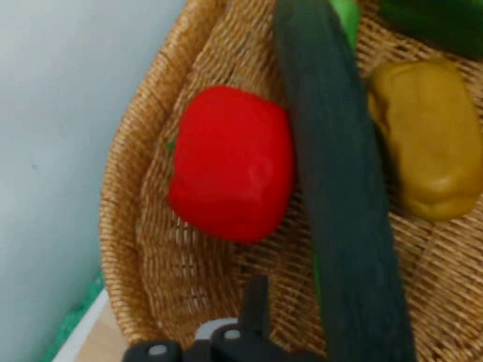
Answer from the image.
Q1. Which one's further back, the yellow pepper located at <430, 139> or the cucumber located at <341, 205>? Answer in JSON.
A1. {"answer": "yellow pepper"}

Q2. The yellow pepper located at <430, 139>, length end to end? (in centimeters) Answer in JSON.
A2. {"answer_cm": 8.8}

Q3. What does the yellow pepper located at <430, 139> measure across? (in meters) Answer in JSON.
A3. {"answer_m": 0.047}

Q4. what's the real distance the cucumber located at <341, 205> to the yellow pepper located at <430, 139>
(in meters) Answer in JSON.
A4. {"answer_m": 0.068}

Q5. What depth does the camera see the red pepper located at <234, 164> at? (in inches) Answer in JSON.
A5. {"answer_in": 10.8}

